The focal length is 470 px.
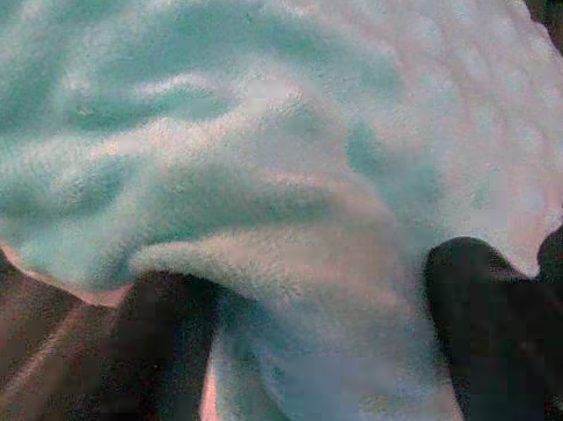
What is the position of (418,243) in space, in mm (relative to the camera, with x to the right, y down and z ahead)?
(28, 7, 96)

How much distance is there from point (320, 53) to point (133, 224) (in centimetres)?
4.8

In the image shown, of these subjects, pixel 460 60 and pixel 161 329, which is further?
pixel 460 60

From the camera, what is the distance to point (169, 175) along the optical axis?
0.078 m

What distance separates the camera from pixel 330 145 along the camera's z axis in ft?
0.280

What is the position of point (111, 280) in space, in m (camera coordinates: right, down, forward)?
(-0.032, 0.013, 0.088)

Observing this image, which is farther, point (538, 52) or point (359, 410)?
point (538, 52)

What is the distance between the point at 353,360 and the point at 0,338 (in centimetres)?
13.2

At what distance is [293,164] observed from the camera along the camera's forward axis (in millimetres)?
79

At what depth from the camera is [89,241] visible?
88 millimetres

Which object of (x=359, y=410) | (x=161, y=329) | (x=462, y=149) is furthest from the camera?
(x=462, y=149)

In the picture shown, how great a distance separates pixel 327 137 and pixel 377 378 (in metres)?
0.045

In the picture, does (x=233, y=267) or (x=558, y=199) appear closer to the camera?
(x=233, y=267)

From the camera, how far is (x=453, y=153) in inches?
4.38

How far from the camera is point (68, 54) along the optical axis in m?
0.087

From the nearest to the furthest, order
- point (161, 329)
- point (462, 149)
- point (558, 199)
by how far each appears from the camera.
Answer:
point (161, 329)
point (462, 149)
point (558, 199)

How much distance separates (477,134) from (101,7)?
0.096 metres

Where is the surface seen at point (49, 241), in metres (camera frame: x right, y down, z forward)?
(-0.047, 0.006, 0.095)

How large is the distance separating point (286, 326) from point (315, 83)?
4.6cm

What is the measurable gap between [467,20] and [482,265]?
11.0 centimetres

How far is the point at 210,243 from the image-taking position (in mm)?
78

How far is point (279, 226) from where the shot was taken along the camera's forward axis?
0.077 metres

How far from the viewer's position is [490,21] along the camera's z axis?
169 mm
